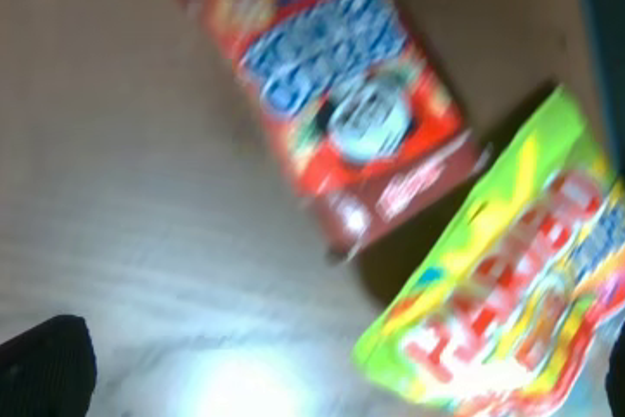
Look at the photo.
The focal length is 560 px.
As viewed by the camera, the green Haribo bag located at (549, 289) sits, relative to the gripper fingers, on the right.
direction to move the green Haribo bag located at (549, 289) to reach the red snack packet located at (307, 28), left or right: left
Considering only the image's vertical axis, the way the red snack packet located at (307, 28) lies from the green Haribo bag located at (549, 289) is up.
